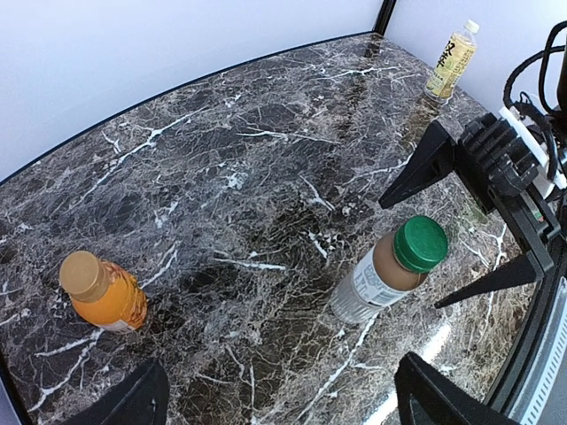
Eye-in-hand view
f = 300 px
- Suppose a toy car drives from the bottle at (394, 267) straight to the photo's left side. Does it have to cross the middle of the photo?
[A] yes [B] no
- [A]
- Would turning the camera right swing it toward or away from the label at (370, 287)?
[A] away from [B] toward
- [B]
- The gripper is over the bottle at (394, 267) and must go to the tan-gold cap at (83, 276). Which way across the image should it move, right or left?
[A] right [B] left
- [B]
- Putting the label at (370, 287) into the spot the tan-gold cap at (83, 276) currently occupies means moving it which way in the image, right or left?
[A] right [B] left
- [B]
